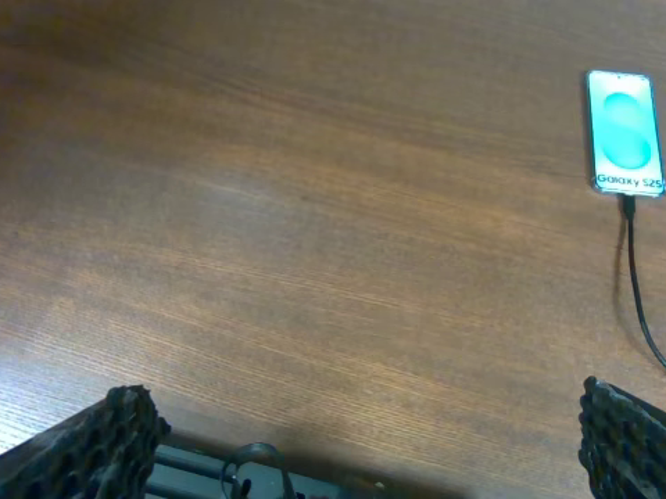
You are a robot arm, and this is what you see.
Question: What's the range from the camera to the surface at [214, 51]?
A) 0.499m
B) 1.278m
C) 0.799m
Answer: A

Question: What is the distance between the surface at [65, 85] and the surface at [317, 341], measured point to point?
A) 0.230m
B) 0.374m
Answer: B

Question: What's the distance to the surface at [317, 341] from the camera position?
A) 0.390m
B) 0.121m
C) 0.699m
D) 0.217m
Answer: A

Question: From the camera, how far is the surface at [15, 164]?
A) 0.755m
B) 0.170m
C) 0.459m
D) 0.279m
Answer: C

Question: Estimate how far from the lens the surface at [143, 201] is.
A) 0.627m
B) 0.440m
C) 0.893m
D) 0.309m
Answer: B

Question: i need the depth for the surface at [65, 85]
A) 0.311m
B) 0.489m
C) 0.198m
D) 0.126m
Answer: B

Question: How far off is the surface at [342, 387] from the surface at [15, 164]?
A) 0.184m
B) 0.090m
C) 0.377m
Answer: C

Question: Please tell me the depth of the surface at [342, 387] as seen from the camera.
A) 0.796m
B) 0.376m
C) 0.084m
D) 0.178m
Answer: B

